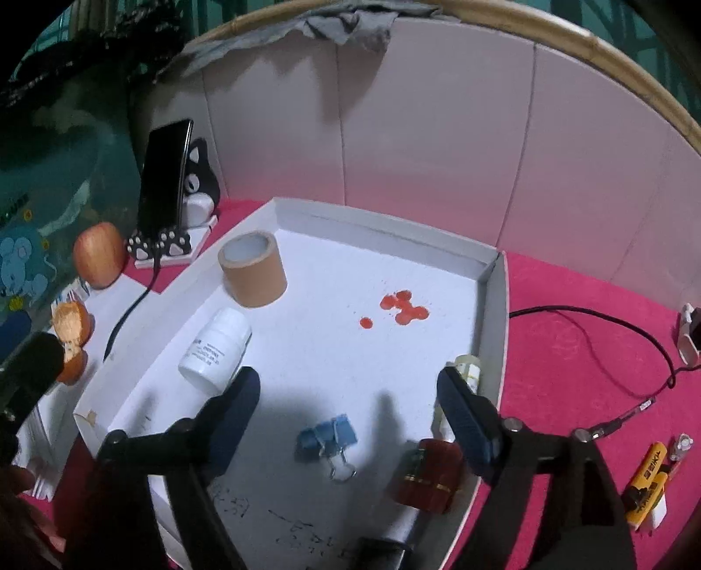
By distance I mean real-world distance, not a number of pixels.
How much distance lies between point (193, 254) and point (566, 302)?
42.8 centimetres

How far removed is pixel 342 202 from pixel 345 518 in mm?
325

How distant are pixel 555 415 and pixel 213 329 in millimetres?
267

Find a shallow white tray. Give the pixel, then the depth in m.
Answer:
[491, 307], 0.201 m

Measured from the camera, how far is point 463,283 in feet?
0.796

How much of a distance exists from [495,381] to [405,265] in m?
0.150

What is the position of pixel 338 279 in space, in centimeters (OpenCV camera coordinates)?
(-0.9, -1.5, 25.1)

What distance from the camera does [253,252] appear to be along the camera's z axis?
226 mm

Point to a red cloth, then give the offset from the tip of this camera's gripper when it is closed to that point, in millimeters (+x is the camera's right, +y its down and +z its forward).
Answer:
(544, 358), offset (171, 18, 57)

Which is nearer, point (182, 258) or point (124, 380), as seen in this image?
point (124, 380)

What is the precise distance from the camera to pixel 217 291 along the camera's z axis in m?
0.247

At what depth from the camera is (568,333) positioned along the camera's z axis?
0.651 feet

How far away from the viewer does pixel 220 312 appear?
185 mm

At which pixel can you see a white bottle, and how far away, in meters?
(215, 349), 0.160 meters

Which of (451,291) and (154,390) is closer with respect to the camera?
(154,390)

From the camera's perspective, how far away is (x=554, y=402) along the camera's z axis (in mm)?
157

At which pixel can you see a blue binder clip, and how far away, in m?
(327, 439), 0.146 m

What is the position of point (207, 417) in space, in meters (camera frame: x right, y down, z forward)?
(-0.047, 0.040, 0.074)

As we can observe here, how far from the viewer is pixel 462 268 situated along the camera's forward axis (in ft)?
0.802

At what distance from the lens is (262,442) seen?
15.2 centimetres

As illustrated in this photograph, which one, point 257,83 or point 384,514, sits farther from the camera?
point 257,83
